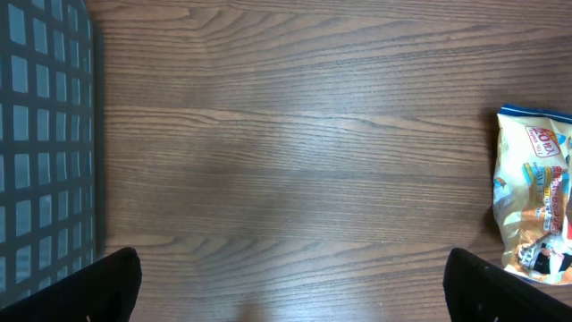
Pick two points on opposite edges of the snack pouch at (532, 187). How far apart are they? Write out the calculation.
Real span ≈ 20.8 cm
Edge pixels: (532, 109), (532, 279)
Span in the image = 279 - 109 = 170 px
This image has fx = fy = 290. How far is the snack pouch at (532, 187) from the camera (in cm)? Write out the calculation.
Depth = focal length × real span / span in the image = 290 × 20.8 / 170 = 35.5 cm
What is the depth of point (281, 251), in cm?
37.0
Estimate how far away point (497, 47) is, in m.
0.364
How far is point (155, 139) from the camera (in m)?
0.359
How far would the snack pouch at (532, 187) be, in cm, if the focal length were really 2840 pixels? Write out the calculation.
Depth = focal length × real span / span in the image = 2840 × 20.8 / 170 = 347.5 cm
